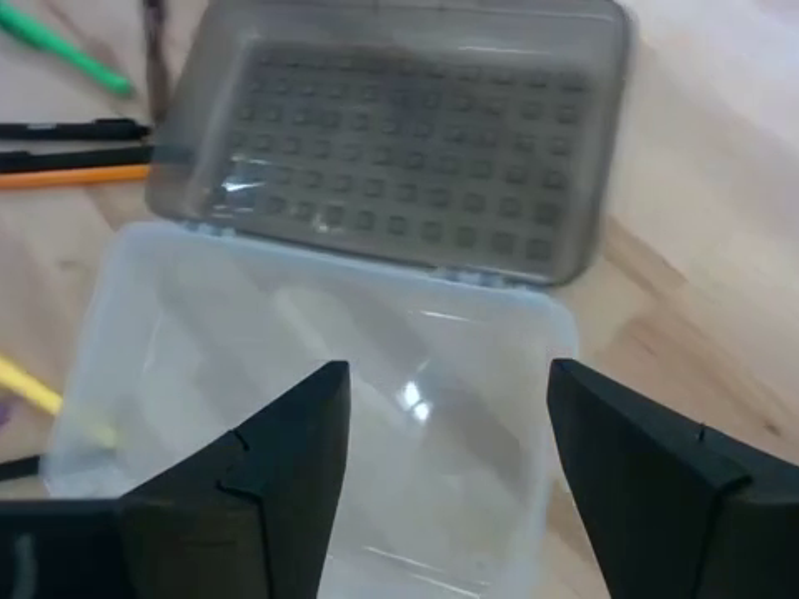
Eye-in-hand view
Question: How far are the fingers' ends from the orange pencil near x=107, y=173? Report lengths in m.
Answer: ~0.29m

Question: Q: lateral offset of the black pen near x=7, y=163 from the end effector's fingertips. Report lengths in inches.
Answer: 10in left

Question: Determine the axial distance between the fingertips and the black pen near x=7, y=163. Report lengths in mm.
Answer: ~239mm

